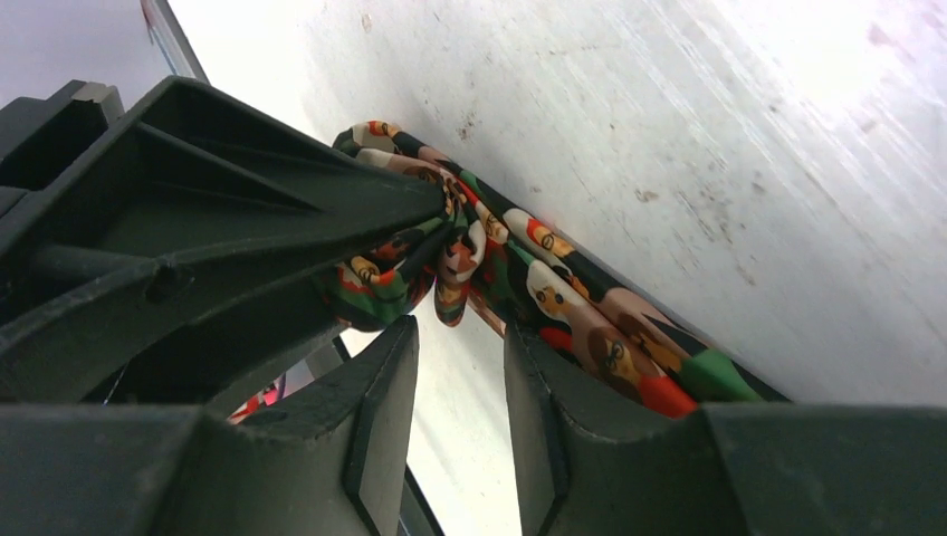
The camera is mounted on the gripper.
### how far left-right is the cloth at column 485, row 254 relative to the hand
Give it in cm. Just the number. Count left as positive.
-0.8

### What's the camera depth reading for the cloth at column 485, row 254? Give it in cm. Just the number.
14.2

